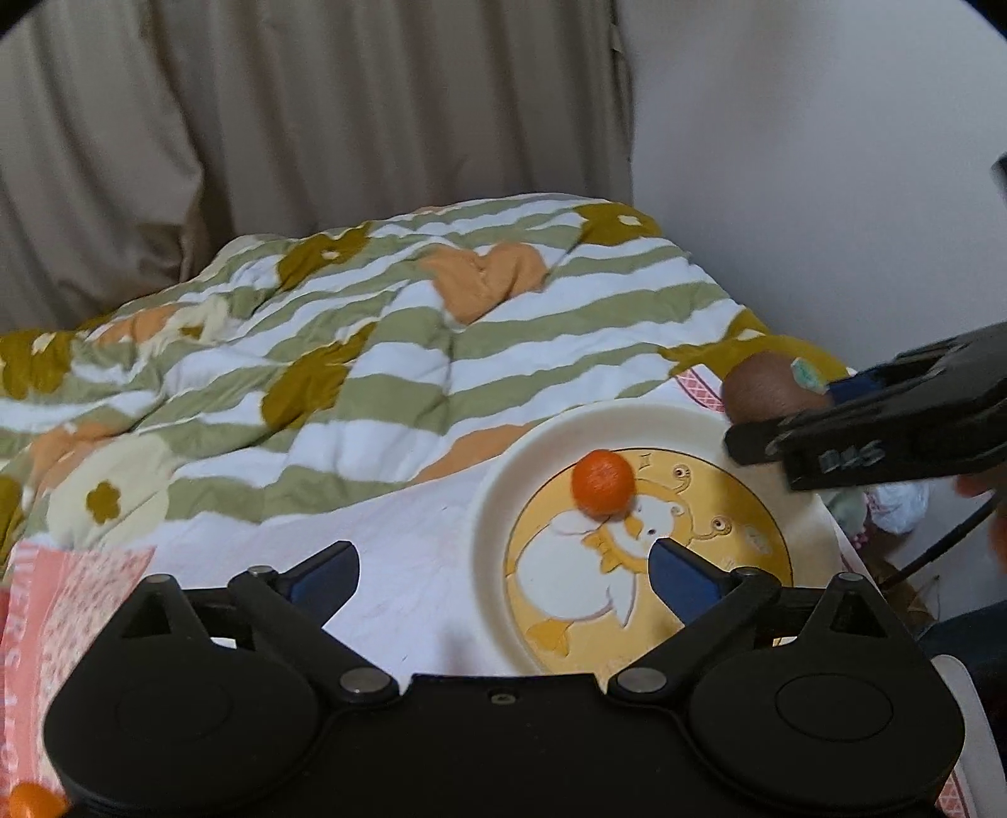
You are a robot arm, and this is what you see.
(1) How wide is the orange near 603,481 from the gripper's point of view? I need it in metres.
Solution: Something like 0.035 metres.
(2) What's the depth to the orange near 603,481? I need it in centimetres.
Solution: It's about 24.7 centimetres away.
